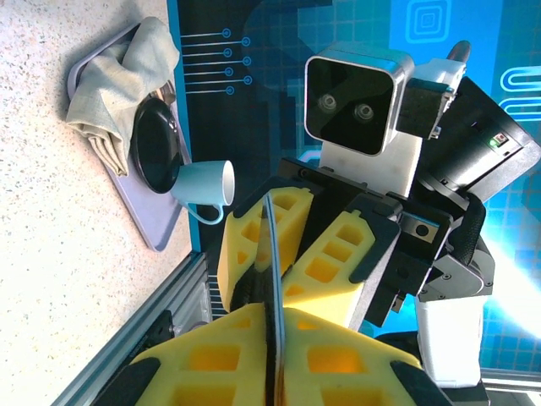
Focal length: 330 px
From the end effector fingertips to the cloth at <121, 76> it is 39.0 cm.
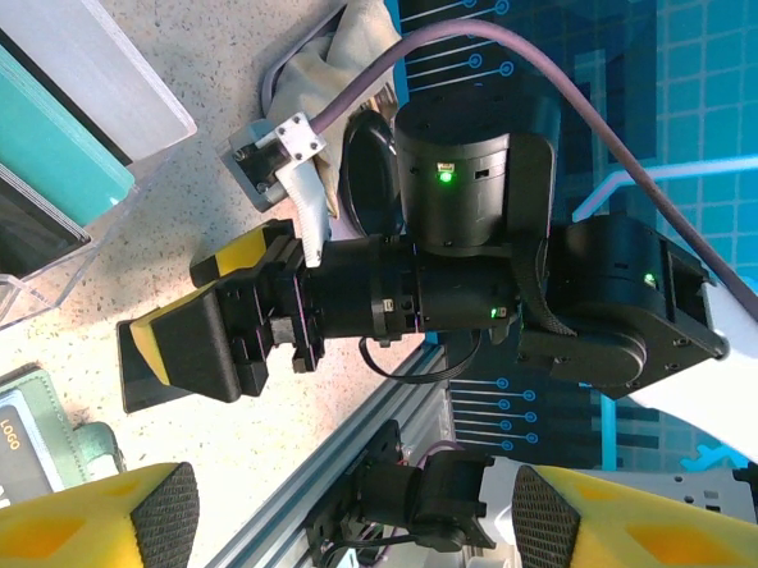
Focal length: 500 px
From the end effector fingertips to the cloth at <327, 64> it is 41.0 cm.
